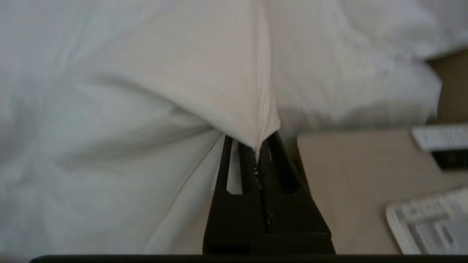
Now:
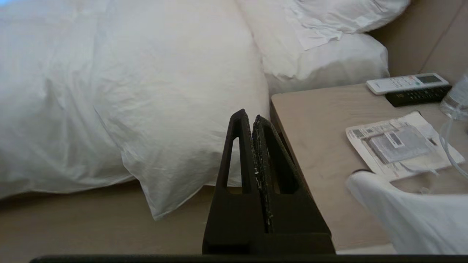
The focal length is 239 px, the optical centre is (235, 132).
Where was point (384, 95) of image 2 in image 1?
[432, 152]
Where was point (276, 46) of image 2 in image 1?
[310, 73]
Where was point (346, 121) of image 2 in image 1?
[387, 190]
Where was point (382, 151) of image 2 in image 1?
[429, 248]
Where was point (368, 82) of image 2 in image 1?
[414, 131]
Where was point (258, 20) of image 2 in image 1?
[290, 26]
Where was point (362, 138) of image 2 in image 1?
[404, 222]
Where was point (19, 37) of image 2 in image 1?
out of view
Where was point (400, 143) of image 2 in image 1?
[452, 242]
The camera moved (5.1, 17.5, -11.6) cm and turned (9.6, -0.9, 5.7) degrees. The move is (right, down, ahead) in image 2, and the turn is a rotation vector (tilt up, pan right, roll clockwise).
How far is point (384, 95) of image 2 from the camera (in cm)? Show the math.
In image 1: (432, 152)
Lens distortion: small
Corrected for the turn = (432, 152) rotated by (-9.6, 0.9, -5.7) degrees = (446, 173)
Shift in y = 173 - 95 = 78 px
Pixels from centre = 173 - 132 = 41 px
Depth = (focal length × move down - pixels from centre × move ahead) / shift = (239 × 17.5 - 41 × (-11.6)) / 78 = (4182.5 - (-475.6)) / 78 = 4658.1 / 78 = 59.7 cm
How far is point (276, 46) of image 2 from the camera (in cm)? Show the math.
In image 1: (310, 73)
Lens distortion: small
Corrected for the turn = (310, 73) rotated by (-9.6, 0.9, -5.7) degrees = (308, 107)
Shift in y = 107 - 46 = 61 px
Pixels from centre = 107 - 132 = -25 px
Depth = (focal length × move down - pixels from centre × move ahead) / shift = (239 × 17.5 - (-25) × (-11.6)) / 61 = (4182.5 - 290) / 61 = 3892.5 / 61 = 63.8 cm
